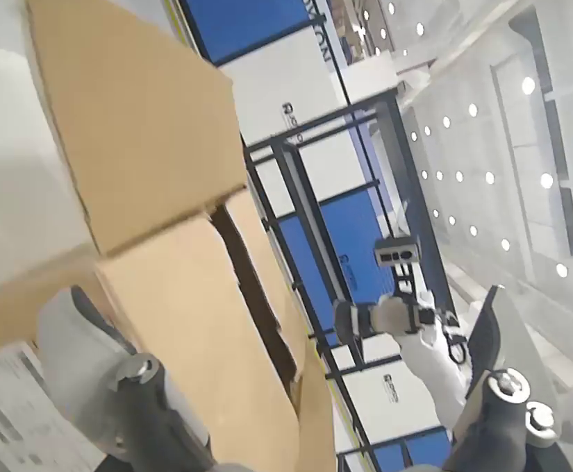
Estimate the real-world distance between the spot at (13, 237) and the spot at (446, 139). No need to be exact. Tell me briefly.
Best guess: 6.9 m.
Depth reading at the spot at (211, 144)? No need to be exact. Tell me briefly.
The camera is 0.3 m from the spot at (211, 144).
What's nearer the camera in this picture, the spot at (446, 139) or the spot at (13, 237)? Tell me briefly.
The spot at (13, 237).
